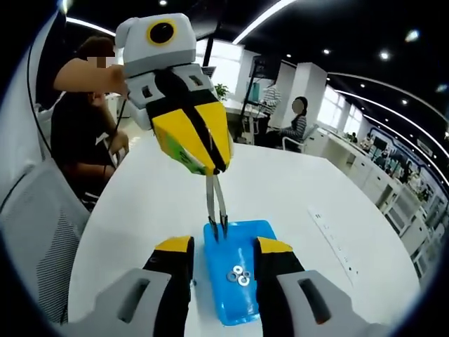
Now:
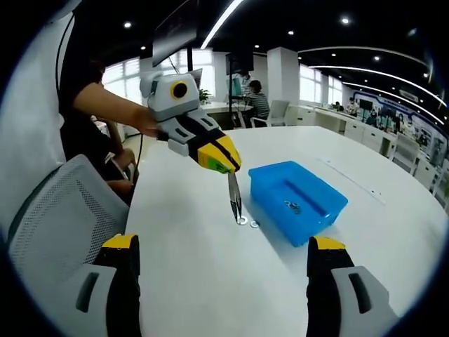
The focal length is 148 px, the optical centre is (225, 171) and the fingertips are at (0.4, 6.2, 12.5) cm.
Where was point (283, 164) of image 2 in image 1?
[254, 222]
